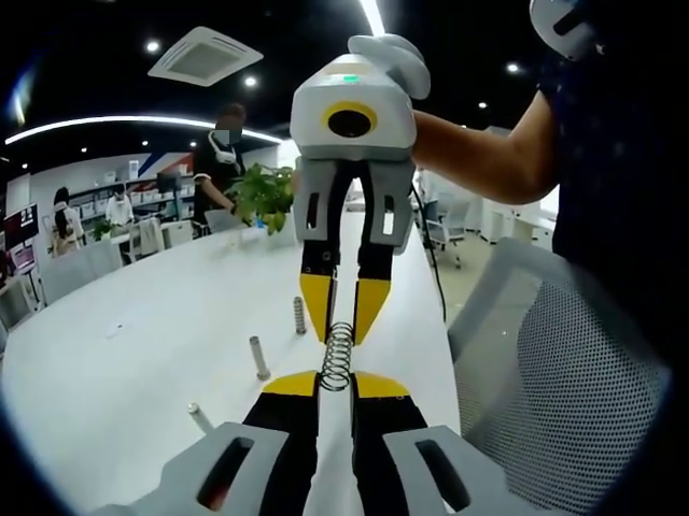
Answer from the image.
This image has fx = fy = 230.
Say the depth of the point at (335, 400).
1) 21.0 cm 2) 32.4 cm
1
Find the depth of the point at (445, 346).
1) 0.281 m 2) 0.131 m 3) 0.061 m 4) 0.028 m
1
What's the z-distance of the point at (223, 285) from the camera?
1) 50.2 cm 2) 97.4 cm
1
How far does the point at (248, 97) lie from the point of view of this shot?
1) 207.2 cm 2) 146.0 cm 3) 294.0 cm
3
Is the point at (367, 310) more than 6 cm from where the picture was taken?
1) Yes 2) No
1
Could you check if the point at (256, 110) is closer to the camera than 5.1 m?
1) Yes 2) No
1
